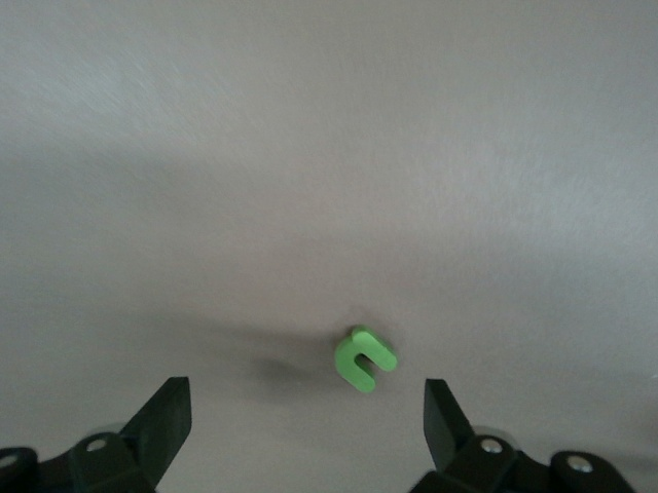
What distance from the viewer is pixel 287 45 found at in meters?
0.162

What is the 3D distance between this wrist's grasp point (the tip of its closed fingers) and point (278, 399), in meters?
0.029

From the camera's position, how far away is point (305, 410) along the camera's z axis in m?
0.189

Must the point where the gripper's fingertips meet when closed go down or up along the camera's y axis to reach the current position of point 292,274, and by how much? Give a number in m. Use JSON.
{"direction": "up", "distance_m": 0.052}

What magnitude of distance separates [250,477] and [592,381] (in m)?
0.173

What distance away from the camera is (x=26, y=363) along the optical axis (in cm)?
18.1

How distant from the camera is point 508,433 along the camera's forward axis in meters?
0.195

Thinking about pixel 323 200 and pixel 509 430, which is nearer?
pixel 323 200

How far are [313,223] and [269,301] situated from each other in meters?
0.040

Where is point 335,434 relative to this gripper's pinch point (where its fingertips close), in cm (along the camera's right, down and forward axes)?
(1.2, 2.7, 2.8)

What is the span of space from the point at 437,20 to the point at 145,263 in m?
0.161

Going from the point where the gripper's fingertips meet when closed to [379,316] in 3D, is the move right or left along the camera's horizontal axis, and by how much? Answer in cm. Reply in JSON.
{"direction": "right", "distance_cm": 3.2}

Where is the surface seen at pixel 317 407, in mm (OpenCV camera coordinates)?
(-7, 75, 189)

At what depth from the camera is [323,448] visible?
0.193 meters

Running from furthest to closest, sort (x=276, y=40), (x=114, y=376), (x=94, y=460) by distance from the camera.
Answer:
(x=114, y=376)
(x=276, y=40)
(x=94, y=460)

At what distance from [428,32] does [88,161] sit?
5.99 inches

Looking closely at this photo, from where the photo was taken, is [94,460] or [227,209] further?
[227,209]

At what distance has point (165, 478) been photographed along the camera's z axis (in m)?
0.193

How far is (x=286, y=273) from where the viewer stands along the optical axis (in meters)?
0.178

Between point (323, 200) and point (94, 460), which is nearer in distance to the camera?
point (94, 460)

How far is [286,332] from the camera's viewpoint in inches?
7.19

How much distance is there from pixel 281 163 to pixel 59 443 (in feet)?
0.555

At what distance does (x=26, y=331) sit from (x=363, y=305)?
0.153 m

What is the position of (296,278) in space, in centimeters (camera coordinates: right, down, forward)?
(-1.6, 1.2, 17.9)

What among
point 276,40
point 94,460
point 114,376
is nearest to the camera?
point 94,460

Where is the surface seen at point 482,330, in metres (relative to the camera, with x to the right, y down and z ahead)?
(0.070, 0.037, 0.185)

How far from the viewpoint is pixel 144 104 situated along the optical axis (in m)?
0.164
